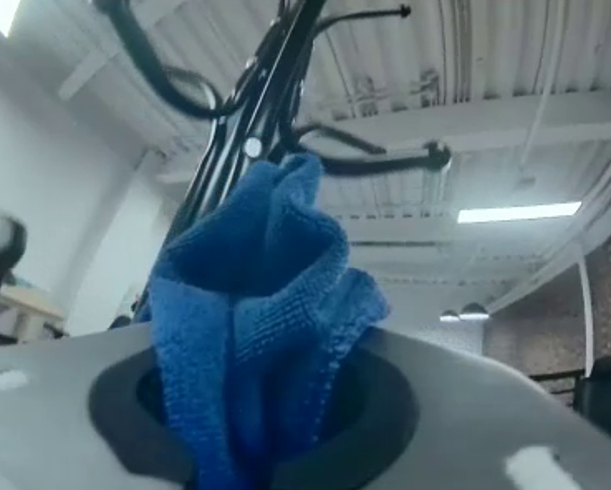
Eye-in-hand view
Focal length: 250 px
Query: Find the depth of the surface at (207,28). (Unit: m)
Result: roughly 1.303 meters
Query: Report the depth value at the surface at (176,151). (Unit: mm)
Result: roughly 2920 millimeters
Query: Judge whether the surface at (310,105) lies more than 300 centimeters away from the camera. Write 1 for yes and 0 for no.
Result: 0
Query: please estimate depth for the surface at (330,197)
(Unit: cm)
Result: roughly 340.0 centimeters
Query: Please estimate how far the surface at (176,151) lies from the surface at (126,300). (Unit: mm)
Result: roughly 2214 millimeters
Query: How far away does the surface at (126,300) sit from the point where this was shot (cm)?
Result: roughly 298.2 centimeters
